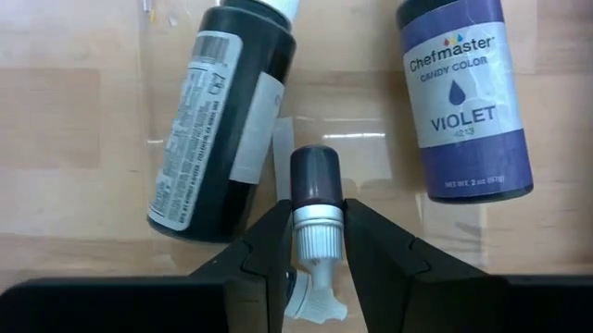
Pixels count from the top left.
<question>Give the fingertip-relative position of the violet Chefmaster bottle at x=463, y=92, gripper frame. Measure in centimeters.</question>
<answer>right by 4.5; up by 4.3; forward by 0.4</answer>
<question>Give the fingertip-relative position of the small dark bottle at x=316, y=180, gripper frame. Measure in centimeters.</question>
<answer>left by 0.3; up by 1.5; back by 0.3</answer>
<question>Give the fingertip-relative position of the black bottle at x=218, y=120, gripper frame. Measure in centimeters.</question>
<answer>left by 3.3; up by 3.7; back by 0.8</answer>
